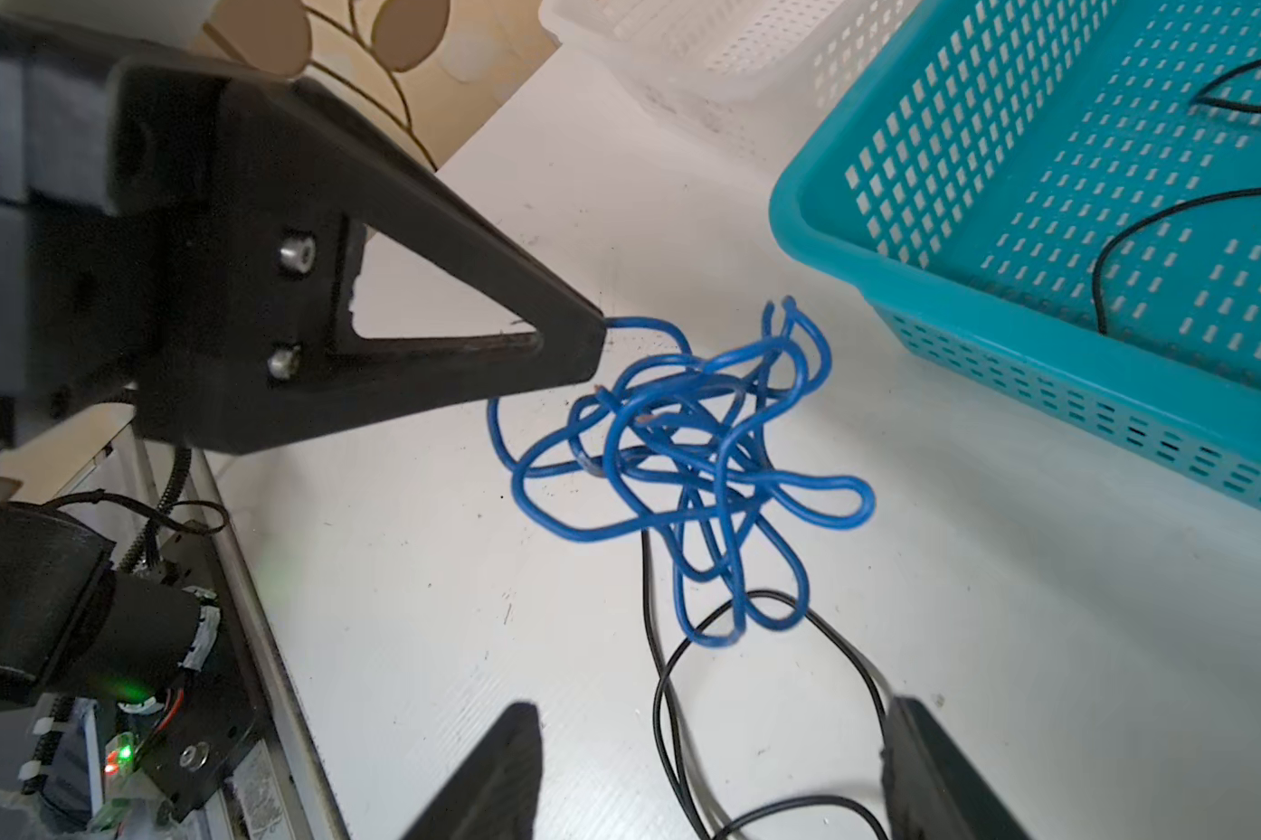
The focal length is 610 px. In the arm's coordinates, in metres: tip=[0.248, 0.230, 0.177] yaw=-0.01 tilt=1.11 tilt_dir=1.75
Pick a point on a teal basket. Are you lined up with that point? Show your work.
Teal basket: pixel (1019, 127)
Where the gripper would land if lowered straight down: (868, 802)
Offset right in the image: about 0.127 m
Offset up in the image: about 0.292 m
Image right, in the arm's axes = (cos(yaw), sin(yaw)) = (cos(-0.01), sin(-0.01)) = (1.000, -0.010)
Image up, in the arm's axes = (-sin(yaw), cos(yaw)) = (0.010, 1.000)
Move = offset right * image right + offset up * image up = 0.127 * (1.000, -0.010) + 0.292 * (0.010, 1.000) = (0.130, 0.291) m
New position = tip + move = (0.248, 0.230) + (0.130, 0.291) = (0.378, 0.521) m
Length of the move = sqrt(0.130^2 + 0.291^2) = 0.319 m
Lined up (within 0.02 m)? 0.319 >= 0.02, so no
